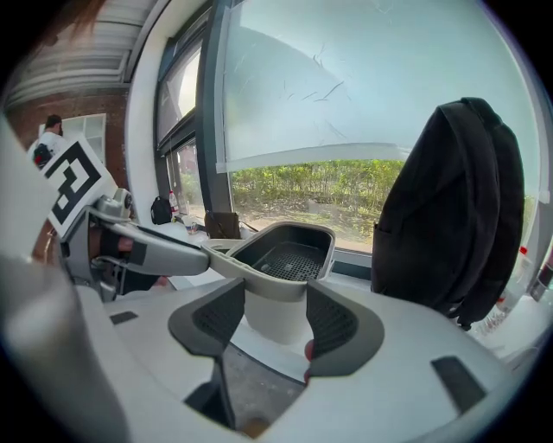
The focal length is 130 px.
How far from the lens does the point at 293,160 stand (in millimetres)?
438

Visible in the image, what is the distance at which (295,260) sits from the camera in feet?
0.99

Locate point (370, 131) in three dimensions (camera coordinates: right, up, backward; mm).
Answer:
(275, 252, -288)

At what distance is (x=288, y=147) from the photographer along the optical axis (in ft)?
1.42

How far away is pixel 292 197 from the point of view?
20.86 inches

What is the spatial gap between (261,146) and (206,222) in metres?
0.40

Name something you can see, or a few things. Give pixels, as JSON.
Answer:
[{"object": "container", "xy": [276, 317]}, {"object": "backpack", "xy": [448, 208]}]

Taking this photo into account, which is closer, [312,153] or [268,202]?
[312,153]

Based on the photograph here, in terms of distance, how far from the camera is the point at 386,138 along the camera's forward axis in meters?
0.27

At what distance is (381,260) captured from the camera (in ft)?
0.75

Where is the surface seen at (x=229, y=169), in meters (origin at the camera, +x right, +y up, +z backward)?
(-0.227, 0.239, -0.601)

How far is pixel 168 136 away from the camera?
70.8cm

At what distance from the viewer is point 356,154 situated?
33.4 centimetres

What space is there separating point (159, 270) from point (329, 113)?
518 millimetres

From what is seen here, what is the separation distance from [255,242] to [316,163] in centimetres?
34.4

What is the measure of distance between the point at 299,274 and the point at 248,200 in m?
0.48

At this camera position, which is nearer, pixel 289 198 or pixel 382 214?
pixel 382 214

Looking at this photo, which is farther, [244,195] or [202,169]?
[244,195]
